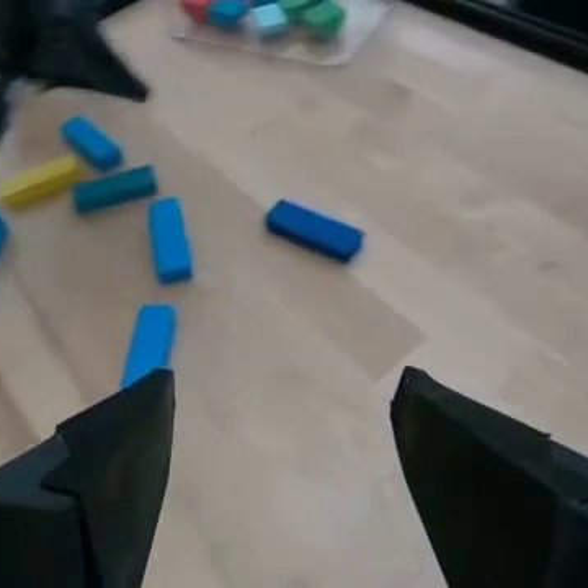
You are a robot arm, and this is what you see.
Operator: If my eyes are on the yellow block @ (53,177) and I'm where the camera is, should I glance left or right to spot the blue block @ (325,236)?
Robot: Right.
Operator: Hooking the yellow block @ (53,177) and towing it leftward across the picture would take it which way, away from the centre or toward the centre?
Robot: Away from the centre.
